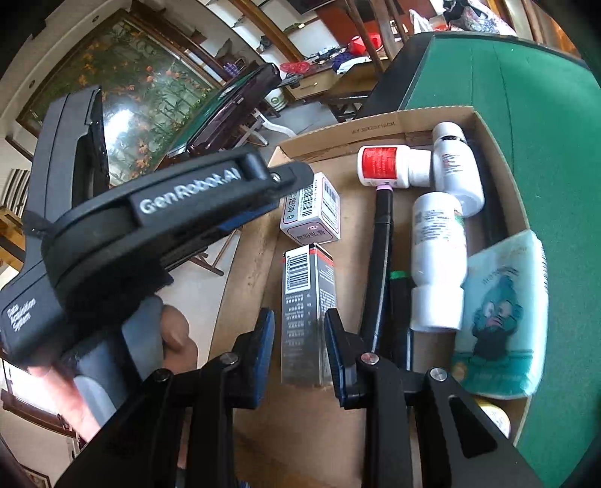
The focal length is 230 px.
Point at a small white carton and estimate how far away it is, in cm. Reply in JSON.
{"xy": [311, 210], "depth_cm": 16.2}
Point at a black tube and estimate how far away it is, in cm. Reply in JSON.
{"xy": [379, 262], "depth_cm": 14.1}
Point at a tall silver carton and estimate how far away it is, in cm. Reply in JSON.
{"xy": [304, 311], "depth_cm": 13.6}
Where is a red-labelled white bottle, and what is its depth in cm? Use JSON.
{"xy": [390, 167], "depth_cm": 14.6}
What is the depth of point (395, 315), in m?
0.121
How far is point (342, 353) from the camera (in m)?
0.082
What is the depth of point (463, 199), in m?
0.112
